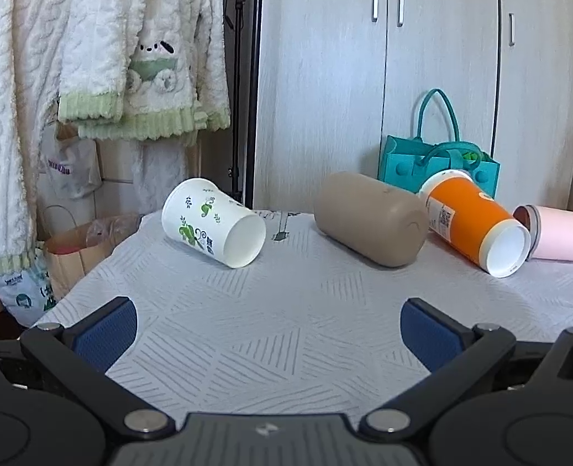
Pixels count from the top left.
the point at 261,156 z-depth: 1.097 metres.
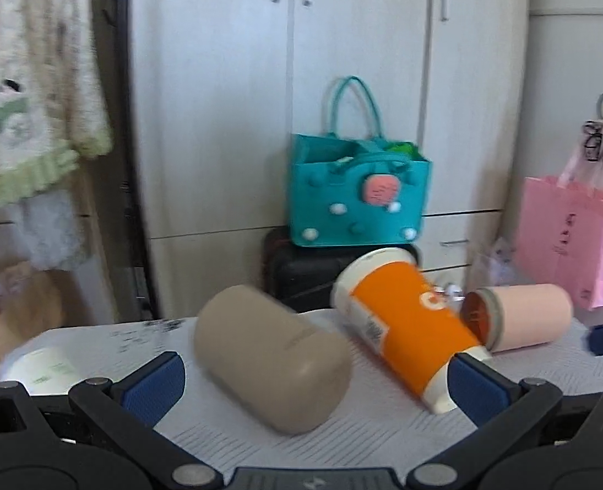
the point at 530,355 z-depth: 0.350 metres.
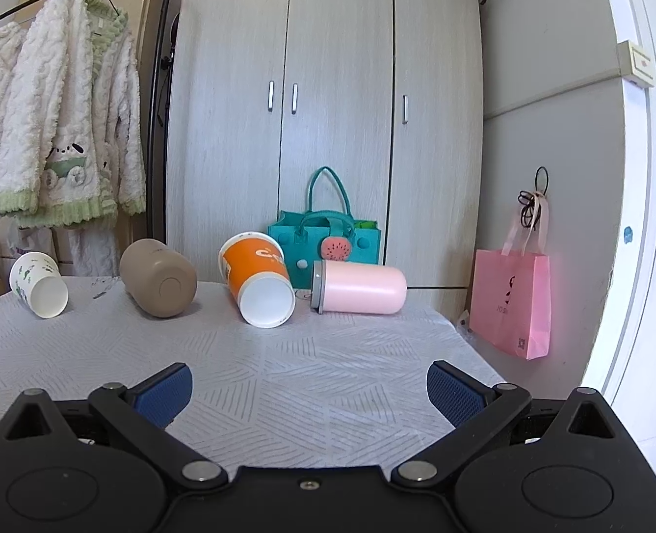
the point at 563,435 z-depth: 0.058 metres.
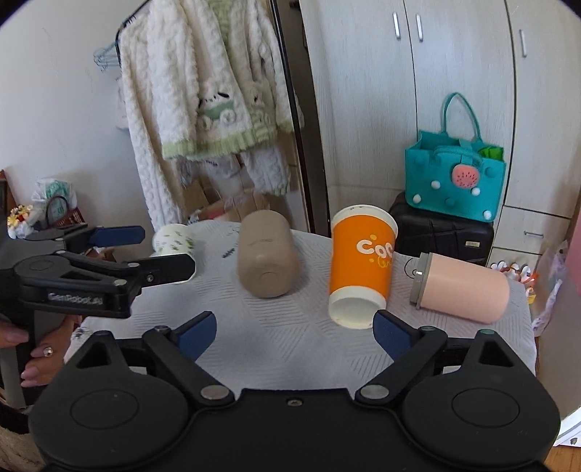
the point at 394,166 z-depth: 0.871 metres.
